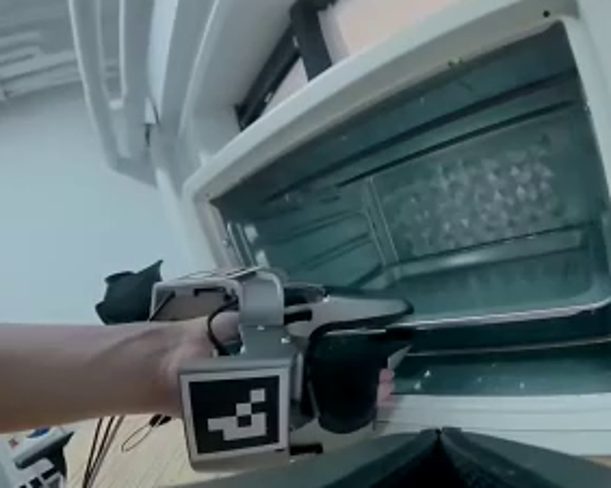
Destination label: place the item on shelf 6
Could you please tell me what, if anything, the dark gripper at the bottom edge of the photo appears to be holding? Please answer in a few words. Nothing visible
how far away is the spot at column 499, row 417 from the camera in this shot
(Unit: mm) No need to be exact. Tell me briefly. Estimated at 164 mm.
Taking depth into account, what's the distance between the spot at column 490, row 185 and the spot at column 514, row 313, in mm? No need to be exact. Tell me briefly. My estimate is 228 mm.
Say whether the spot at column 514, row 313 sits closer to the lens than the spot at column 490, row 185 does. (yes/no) yes
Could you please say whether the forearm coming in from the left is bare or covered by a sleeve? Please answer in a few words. It is bare
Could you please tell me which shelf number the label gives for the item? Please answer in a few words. Shelf 6
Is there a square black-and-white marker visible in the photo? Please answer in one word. Yes
